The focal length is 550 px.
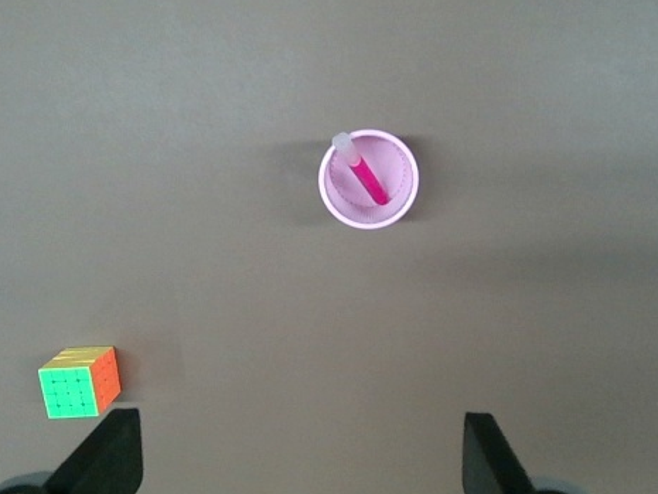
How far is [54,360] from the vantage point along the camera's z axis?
630mm

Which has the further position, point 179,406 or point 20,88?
point 179,406

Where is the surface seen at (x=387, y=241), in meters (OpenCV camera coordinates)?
(0.064, -0.006, 0.604)

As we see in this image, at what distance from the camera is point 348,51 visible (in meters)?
0.563

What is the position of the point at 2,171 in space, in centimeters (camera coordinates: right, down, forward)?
(-36.8, -8.5, 61.7)

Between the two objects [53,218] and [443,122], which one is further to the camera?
[53,218]

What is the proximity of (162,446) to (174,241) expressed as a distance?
0.261 m

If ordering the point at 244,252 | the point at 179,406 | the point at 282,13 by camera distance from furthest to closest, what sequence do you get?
the point at 179,406
the point at 244,252
the point at 282,13

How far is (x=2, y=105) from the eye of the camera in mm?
600

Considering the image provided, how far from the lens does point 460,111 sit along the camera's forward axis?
1.864 feet

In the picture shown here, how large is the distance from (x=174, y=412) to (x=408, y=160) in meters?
0.417

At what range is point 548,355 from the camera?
0.619 m

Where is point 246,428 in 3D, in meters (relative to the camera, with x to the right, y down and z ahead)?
(-0.099, 0.218, 0.666)

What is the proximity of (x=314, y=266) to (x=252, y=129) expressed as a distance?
0.165 meters

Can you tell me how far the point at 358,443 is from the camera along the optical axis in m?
0.660

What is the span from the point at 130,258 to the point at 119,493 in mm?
522

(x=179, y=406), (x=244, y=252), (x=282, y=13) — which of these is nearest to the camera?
(x=282, y=13)

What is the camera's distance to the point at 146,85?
585mm

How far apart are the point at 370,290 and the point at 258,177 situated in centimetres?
17.6

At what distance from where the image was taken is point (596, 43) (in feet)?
1.785

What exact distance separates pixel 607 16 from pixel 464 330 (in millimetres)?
359

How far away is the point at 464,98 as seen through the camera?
565 millimetres
